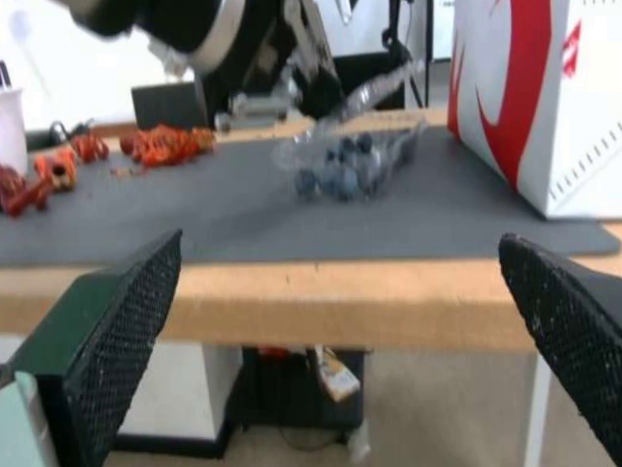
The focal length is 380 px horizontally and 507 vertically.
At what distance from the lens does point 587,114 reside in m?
0.217

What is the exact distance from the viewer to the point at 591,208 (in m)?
0.230

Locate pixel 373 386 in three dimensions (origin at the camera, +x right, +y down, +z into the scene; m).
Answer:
(0.219, 0.399, 1.332)

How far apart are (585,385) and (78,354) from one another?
0.105m

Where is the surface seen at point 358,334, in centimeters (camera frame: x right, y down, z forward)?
(2.3, 3.7, 18.9)

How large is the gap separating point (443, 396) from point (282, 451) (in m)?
0.546

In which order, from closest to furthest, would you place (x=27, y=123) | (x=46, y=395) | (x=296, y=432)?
1. (x=46, y=395)
2. (x=27, y=123)
3. (x=296, y=432)

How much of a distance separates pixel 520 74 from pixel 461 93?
0.142 meters

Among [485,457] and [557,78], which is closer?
[557,78]

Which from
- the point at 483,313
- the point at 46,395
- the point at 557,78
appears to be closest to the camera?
the point at 46,395

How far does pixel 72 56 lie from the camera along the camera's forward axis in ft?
2.832

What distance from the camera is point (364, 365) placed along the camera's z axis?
55.55 inches

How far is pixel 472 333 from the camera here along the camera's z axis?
17.8 centimetres

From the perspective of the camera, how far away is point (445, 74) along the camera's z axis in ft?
8.553

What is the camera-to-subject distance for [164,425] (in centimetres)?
115.3

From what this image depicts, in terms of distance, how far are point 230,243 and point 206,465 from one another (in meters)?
1.021

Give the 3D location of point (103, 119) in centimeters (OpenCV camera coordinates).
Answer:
(-48.1, -19.9, 87.0)

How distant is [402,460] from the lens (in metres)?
1.087

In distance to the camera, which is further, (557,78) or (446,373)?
(446,373)

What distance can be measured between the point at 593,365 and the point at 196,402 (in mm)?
1149

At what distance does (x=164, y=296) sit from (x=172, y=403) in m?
1.142

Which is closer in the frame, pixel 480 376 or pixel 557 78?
pixel 557 78

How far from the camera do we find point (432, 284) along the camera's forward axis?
19.1 cm
